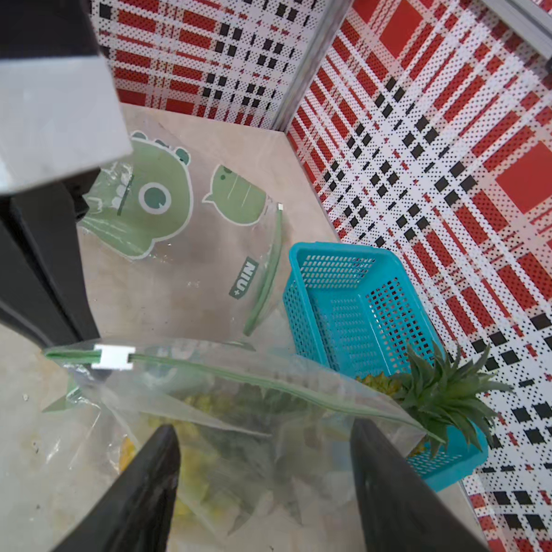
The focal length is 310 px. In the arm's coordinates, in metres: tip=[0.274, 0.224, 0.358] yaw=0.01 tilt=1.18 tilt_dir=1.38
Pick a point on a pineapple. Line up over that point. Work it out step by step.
Pineapple: at (438, 392)
Going straight down, the gripper lands at: (125, 510)
Error right in the picture: about 0.275 m
Error up in the picture: about 0.097 m
Picture right, in the arm's axes = (cos(yaw), sin(yaw)) = (cos(0.01), sin(0.01)) = (1.000, 0.010)
Picture up, in the arm's axes = (-sin(yaw), cos(yaw)) = (-0.010, 1.000)
Move = error right * picture right + error up * picture up = 0.275 * (1.000, 0.010) + 0.097 * (-0.010, 1.000) = (0.274, 0.100) m
Goal = tip + move = (0.274, 0.224) + (0.274, 0.100) = (0.548, 0.324) m
Length of the move = sqrt(0.274^2 + 0.100^2) = 0.292 m
Lined up already (within 0.02 m)? 0.292 >= 0.02, so no
